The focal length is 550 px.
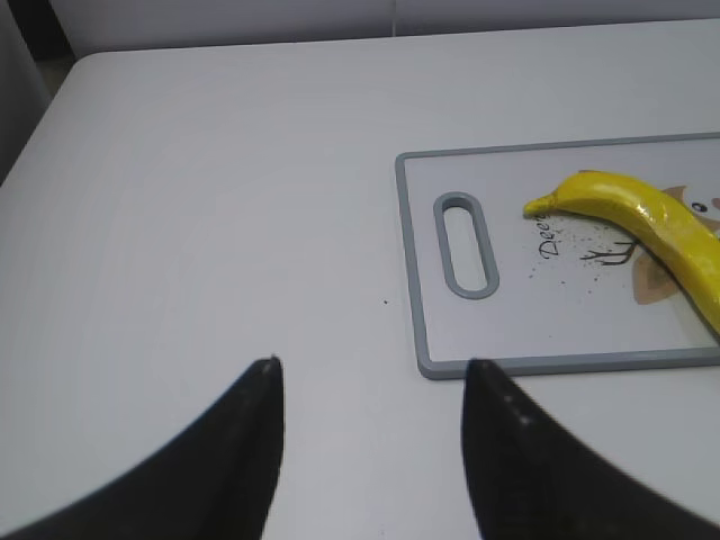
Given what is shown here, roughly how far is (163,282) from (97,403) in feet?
0.334

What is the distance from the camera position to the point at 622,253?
42.1 cm

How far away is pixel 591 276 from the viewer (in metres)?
0.409

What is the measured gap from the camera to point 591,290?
0.401 m

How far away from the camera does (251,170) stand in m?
0.517

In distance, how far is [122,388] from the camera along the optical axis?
380 millimetres

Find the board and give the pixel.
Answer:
(506,366)

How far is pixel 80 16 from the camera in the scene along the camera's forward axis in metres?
0.632

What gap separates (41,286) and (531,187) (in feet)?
1.343

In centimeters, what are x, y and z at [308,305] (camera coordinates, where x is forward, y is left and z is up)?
(41.4, 4.1, -4.0)

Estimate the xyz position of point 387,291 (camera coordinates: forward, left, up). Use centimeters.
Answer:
(41.7, -1.9, -3.0)

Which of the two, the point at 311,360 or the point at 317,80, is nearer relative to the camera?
the point at 311,360

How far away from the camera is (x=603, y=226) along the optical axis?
0.439m

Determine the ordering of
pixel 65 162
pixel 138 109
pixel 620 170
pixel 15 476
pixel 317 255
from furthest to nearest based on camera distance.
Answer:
1. pixel 138 109
2. pixel 65 162
3. pixel 620 170
4. pixel 317 255
5. pixel 15 476

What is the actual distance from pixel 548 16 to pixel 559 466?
65.9 centimetres

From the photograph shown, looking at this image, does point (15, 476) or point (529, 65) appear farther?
point (529, 65)

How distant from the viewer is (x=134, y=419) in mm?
365

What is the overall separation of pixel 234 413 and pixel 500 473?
0.052 m
